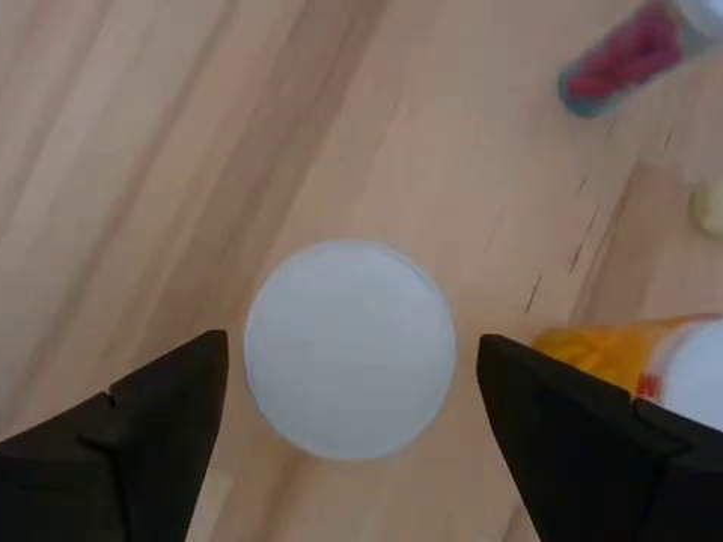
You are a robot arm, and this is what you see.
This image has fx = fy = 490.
<question>If this image were split down the middle into two tiles, which tile would lack the small bottle at (674, 29), right or left?</question>
<answer>Left</answer>
<question>Suppose the small bottle at (674, 29) stays put and the gripper edges left from the camera's view. Does the gap between them shrink?</question>
<answer>No</answer>
